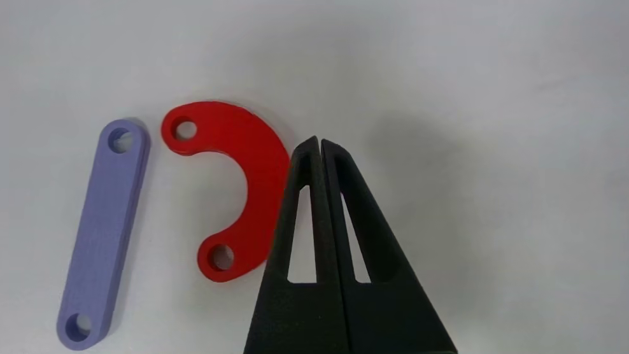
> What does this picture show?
A black gripper points over a pale surface where a red curved piece and a straight purple bar lie, each with a hole at both ends.
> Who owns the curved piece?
The photo can't show that.
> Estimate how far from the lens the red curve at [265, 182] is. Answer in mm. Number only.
153
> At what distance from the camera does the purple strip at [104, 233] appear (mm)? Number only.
151
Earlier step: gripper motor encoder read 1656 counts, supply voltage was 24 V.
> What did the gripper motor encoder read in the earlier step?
1656 counts
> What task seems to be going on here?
Probably picking up a flat part
